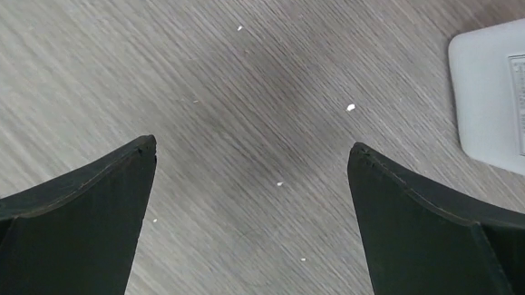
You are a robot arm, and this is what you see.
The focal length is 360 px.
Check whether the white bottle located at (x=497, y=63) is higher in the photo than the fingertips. yes
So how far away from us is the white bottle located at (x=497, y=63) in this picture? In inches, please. 6.6
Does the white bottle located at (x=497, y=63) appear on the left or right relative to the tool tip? right
